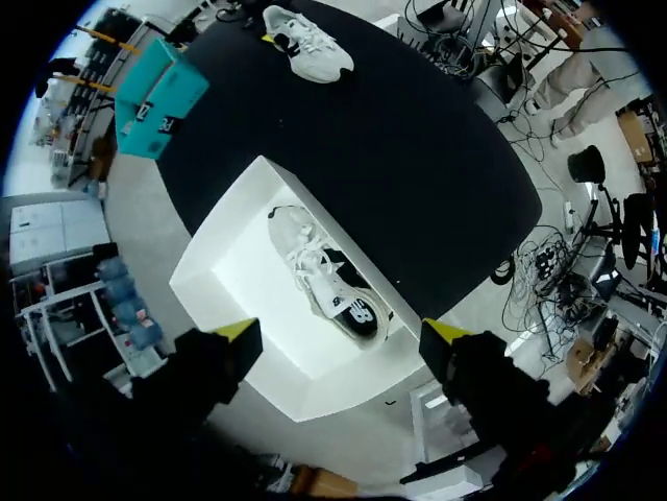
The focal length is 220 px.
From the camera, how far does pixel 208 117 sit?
422mm

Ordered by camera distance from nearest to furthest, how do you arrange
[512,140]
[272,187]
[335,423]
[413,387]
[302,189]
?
1. [302,189]
2. [272,187]
3. [512,140]
4. [413,387]
5. [335,423]

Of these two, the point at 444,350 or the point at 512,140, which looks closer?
the point at 444,350

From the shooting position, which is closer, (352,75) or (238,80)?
(352,75)

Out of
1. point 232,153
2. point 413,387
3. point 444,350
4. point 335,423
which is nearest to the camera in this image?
point 444,350

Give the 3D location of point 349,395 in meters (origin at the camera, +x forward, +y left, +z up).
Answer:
(0.331, -0.021, -0.270)

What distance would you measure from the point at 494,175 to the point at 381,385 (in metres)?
0.44

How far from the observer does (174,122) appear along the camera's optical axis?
0.41m

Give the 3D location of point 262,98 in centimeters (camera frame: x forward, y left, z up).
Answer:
(39.6, 17.3, 33.3)

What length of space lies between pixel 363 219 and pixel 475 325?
1238 mm

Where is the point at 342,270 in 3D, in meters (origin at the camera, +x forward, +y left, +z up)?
(0.344, -0.006, -0.039)

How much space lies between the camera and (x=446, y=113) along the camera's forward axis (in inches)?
13.49

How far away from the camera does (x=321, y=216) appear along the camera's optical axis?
302 millimetres

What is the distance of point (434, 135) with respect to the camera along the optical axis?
13.98 inches

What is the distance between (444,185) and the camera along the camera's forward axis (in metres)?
0.37

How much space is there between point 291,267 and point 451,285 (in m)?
0.30

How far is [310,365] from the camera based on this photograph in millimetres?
453

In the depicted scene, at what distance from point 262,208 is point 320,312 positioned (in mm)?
234

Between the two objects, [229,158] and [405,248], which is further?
[229,158]

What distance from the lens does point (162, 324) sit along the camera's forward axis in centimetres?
160.3

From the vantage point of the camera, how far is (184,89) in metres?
0.35

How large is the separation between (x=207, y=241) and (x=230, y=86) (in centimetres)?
40.8

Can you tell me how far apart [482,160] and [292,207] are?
1.252ft
